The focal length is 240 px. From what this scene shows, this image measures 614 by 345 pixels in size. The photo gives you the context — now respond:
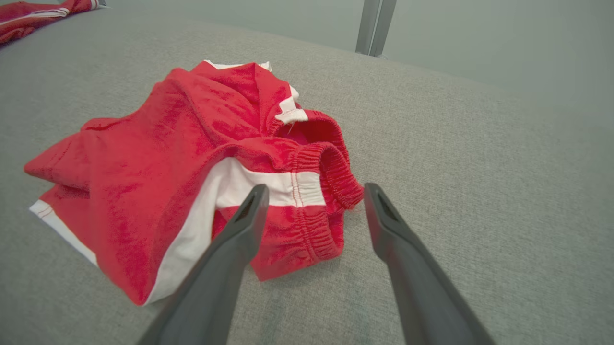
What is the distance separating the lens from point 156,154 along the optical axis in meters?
0.200

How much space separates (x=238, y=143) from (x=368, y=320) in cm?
13.9

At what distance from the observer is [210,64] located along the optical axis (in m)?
0.275

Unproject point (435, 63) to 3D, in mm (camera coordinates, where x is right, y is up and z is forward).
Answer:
(338, 284, 606)

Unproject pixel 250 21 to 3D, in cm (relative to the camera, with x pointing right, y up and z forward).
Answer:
(-16.9, 45.5, 70.3)

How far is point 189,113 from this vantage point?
0.188m

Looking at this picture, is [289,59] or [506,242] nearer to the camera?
[506,242]

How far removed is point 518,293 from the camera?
163mm

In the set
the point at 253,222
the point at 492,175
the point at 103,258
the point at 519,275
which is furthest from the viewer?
the point at 492,175

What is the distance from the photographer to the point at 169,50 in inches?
13.20

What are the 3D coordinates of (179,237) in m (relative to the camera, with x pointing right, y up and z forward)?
(-0.072, -0.038, 0.132)

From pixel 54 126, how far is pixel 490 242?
432 millimetres

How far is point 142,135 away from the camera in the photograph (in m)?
0.211

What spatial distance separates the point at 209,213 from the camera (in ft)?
0.440

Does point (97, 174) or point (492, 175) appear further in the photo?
point (492, 175)

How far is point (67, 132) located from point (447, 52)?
2.418 feet

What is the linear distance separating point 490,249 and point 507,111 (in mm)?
219

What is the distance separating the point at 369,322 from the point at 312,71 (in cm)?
28.5

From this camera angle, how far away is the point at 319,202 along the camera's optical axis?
0.135 meters

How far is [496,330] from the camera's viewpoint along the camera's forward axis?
0.490ft

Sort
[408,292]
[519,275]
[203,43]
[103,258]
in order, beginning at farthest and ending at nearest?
[203,43] → [519,275] → [103,258] → [408,292]

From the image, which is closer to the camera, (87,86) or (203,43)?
(87,86)

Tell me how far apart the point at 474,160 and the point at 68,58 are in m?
0.543
